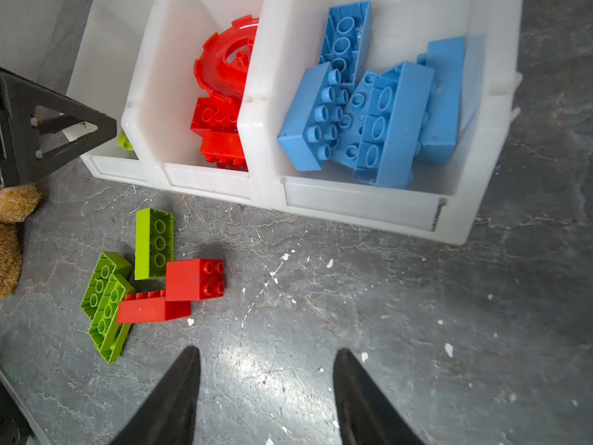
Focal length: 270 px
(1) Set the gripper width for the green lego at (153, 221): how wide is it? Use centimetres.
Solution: Somewhere near 3.6 cm.
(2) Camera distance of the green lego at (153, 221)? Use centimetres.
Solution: I'd estimate 26.2 cm.
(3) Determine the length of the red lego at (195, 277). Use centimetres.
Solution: I'd guess 4.8 cm.
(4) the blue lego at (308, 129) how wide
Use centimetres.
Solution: Maybe 3.5 cm.
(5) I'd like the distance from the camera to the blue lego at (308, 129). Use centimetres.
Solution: 15.9 cm or so.
